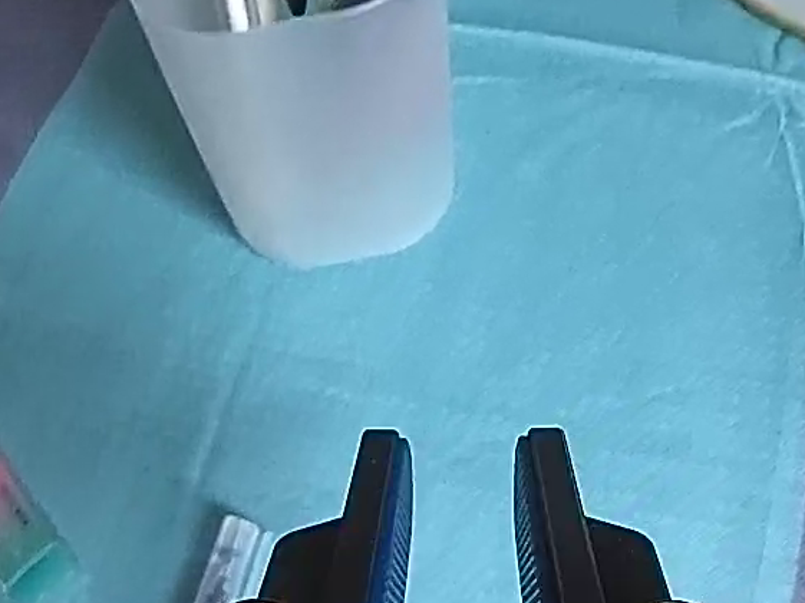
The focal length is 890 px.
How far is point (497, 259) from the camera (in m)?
0.243
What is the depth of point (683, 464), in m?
0.211
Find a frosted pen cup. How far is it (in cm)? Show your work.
Position in the image: (317, 118)
Endpoints: (161, 69), (448, 58)
Span in pixels = √((448 − 161)² + (69 − 58)²) = 287 px
Real span ≈ 6.3 cm
Distance from the camera = focal length × real span / span in pixels = 890 × 6.3 / 287 = 19.5 cm
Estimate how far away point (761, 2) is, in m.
0.283
